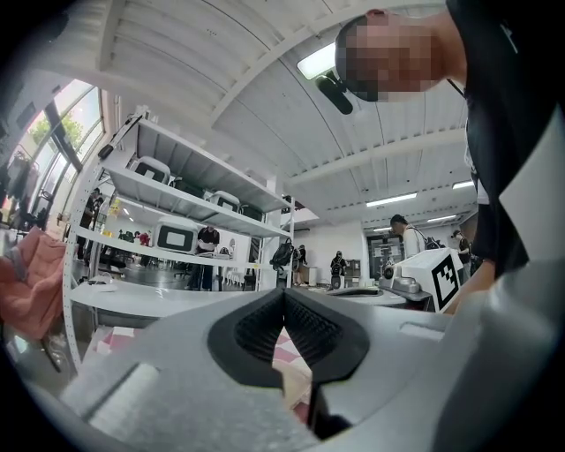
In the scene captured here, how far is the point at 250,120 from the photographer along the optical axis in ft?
5.921

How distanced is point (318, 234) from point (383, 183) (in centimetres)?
388.4

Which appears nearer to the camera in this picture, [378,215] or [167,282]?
[167,282]

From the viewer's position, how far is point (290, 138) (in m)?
2.142

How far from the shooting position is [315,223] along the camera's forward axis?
6467 millimetres

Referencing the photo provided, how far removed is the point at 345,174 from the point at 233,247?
488.1 cm

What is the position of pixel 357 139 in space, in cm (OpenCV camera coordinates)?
(133.5, -152.7, 197.3)

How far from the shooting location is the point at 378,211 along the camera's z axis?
473.1 centimetres

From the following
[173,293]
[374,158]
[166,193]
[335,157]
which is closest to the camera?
[166,193]

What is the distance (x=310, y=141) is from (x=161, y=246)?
2.586 metres

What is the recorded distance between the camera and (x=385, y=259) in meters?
6.622

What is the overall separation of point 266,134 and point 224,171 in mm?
1312

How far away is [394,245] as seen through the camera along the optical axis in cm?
649.2

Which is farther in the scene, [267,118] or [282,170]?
[282,170]

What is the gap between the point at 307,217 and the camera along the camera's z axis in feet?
20.102

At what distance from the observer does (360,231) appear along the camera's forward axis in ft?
17.536

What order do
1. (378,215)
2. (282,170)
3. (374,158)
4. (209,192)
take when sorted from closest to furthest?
(209,192)
(374,158)
(282,170)
(378,215)

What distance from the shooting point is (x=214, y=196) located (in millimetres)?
1306

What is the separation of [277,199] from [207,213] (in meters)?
0.960

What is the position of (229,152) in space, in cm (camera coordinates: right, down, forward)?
(-94.8, -128.8, 209.9)

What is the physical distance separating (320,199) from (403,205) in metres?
3.293

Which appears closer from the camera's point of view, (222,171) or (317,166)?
(222,171)

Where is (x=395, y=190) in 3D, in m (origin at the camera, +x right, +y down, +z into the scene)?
(3.357, -1.028, 3.191)
